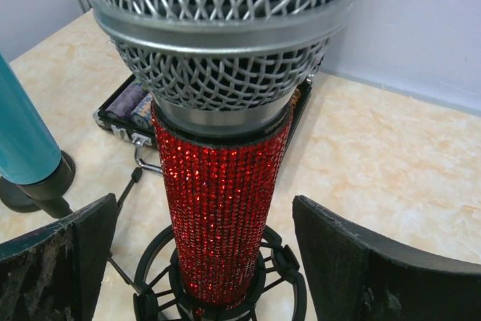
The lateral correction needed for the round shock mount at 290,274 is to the right.
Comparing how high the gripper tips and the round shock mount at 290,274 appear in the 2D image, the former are higher.
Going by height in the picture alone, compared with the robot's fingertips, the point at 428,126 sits higher.
